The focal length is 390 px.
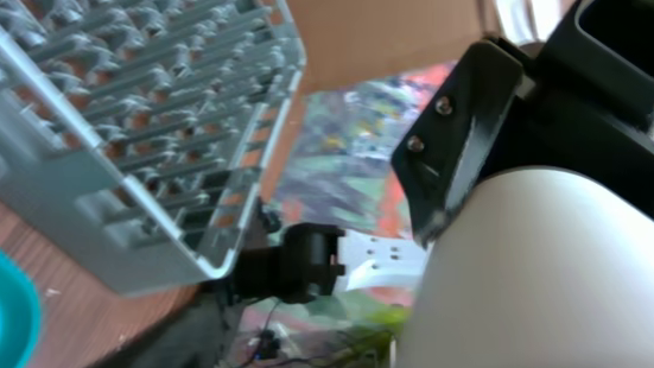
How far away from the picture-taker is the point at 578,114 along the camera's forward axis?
0.140 m

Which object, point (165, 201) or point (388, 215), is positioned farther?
point (388, 215)

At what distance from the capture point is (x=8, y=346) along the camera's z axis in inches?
11.02

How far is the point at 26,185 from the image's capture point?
286mm

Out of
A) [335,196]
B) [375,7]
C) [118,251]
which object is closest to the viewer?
[118,251]

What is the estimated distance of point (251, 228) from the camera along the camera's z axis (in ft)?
1.880

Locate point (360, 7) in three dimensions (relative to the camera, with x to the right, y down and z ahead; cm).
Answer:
(6.9, -36.3, 78.3)

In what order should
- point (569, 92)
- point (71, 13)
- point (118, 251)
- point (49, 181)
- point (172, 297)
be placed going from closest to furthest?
point (569, 92), point (49, 181), point (118, 251), point (71, 13), point (172, 297)

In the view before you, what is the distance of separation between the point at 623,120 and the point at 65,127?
1.014 feet

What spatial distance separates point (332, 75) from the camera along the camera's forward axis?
2.899ft

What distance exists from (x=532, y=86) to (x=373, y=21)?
28.24 inches

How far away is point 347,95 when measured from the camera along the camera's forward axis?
908 mm

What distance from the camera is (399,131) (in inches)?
37.48

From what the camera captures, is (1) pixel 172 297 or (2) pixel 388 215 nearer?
(1) pixel 172 297

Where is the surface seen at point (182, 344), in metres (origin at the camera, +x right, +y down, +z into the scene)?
(-0.033, 0.036, 0.089)

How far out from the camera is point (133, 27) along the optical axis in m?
0.431

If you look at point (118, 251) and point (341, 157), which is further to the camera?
point (341, 157)

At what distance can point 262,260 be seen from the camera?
45.5 centimetres

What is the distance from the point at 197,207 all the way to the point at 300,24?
539 millimetres

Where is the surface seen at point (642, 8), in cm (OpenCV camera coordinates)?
(10.4, -5.8, 11.9)

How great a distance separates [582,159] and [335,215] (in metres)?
1.017

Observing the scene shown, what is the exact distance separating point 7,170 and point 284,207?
88.4 centimetres

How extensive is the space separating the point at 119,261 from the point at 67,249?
0.134 feet
